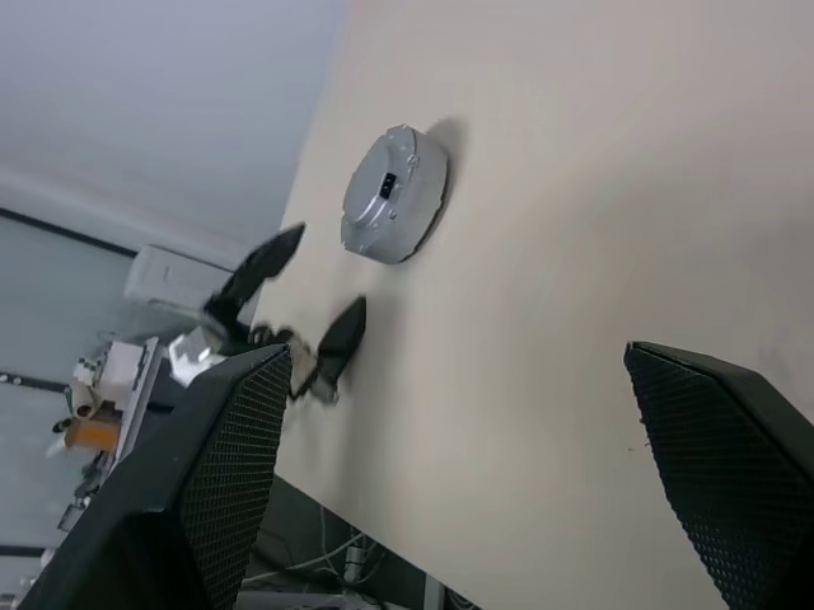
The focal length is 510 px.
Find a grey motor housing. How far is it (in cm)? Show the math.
Position in the image: (394, 193)
Edges: (363, 254), (426, 136)
Size in the image = √((426 − 363)² + (254 − 136)²) = 134 px
Physical size ≈ 8.6 cm
Depth = focal length × physical size ÷ size in the image = 510 × 8.6 ÷ 134 = 32.7 cm
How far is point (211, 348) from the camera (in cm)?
34.7
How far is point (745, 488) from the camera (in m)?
0.066
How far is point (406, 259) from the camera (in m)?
0.353
